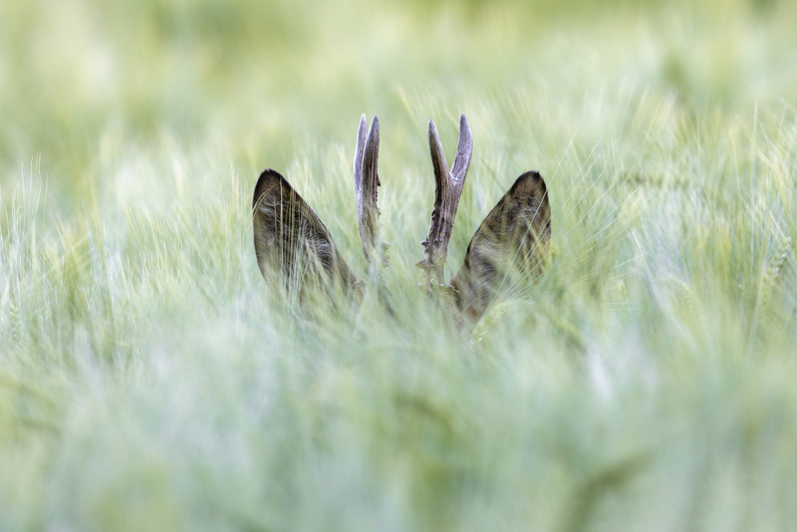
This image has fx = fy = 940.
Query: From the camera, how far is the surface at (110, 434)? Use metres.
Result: Somewhere near 0.753 metres.
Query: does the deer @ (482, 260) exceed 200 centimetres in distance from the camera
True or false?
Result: False
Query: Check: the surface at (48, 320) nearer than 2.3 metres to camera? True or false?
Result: True
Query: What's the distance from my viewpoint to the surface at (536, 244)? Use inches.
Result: Roughly 35.4 inches.
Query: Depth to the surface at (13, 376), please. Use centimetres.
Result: 85.6 centimetres or so.
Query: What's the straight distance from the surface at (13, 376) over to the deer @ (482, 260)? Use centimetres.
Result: It comes to 44.5 centimetres.
